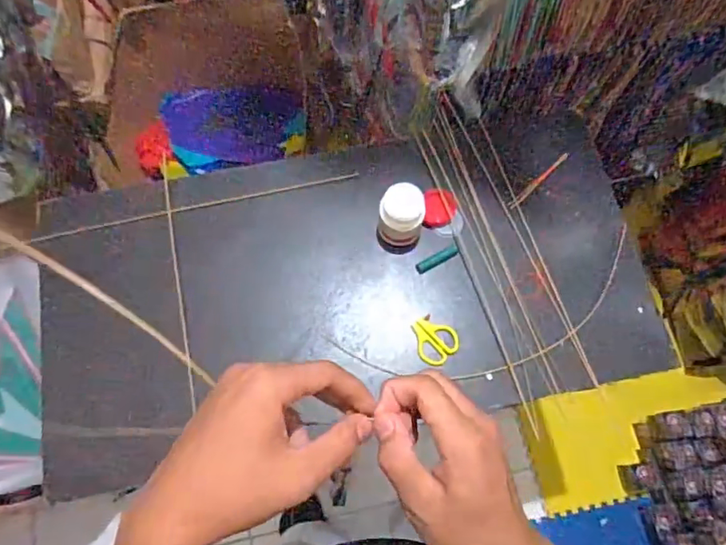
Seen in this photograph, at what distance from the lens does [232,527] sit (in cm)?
28.0

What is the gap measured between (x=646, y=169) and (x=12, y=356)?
4.514ft

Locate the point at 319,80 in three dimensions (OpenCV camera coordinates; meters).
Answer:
(-0.113, -0.493, 1.356)

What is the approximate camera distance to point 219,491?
10.94 inches

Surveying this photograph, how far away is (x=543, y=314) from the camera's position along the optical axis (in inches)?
27.24

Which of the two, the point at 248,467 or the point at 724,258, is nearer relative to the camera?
the point at 248,467

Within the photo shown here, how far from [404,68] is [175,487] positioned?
32.45 inches

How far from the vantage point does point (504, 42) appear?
0.811 m

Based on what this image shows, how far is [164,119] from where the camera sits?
1326 mm

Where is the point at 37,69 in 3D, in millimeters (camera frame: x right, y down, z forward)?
(-523, -326, 850)

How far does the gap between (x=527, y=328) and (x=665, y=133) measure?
0.708 meters

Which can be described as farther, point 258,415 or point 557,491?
point 557,491

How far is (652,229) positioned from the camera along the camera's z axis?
141.1 centimetres

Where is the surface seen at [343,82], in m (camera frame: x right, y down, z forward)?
(-0.047, -0.465, 1.297)

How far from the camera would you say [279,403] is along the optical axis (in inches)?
11.72

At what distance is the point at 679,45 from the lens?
2.995 ft

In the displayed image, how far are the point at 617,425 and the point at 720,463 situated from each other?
0.749ft

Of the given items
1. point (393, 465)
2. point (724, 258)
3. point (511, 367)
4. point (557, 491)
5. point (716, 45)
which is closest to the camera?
point (393, 465)

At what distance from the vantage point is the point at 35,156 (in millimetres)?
879

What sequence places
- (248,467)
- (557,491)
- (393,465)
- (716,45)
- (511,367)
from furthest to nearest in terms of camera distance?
1. (557,491)
2. (716,45)
3. (511,367)
4. (393,465)
5. (248,467)

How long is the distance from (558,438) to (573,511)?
0.173 meters

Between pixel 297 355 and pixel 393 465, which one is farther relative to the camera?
pixel 297 355

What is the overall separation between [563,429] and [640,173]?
2.200 feet
